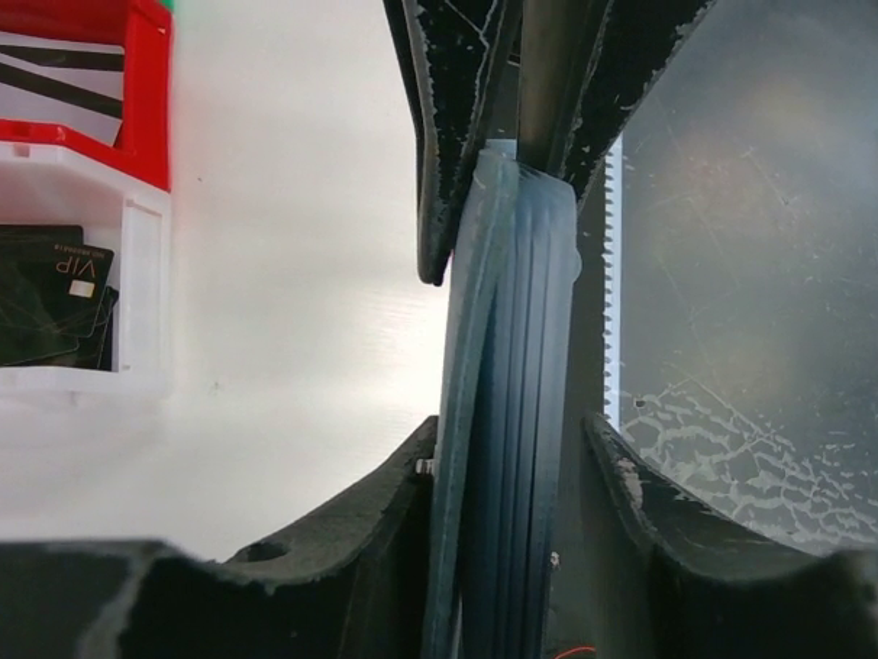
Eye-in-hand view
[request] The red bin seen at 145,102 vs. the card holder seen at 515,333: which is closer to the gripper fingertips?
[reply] card holder
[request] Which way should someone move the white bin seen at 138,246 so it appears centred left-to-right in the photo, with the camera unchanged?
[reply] right
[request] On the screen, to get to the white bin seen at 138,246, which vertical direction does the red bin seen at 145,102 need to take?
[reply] down
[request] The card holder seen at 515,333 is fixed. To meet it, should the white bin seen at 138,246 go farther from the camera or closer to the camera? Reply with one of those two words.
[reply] closer
